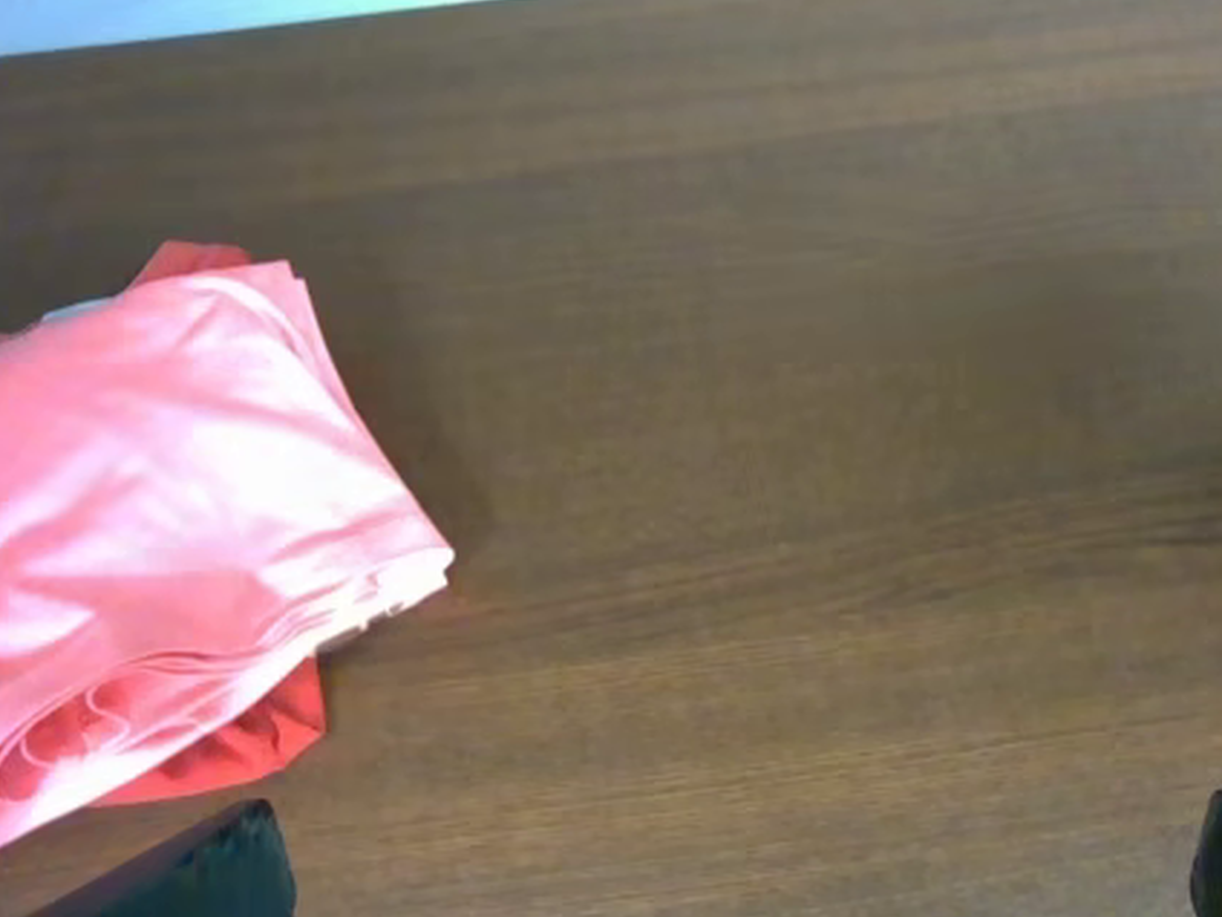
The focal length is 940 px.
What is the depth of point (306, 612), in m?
0.35
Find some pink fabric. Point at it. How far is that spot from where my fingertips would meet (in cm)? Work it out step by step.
Where the fingertips would meet: at (739, 847), depth ≈ 9.5 cm
Pink fabric: at (122, 514), depth ≈ 32.8 cm
Ahead = object depth - fingertip depth = 32.8 - 9.5 = 23.3 cm
Right of the fingertips ≈ -22.0 cm
Down from the fingertips ≈ -3.4 cm
Straight-line distance = √(ahead² + right² + down²) = √(23.3² + (-22.0)² + (-3.4)²) = 32.2 cm
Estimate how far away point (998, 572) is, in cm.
39.3
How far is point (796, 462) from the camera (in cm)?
41.7
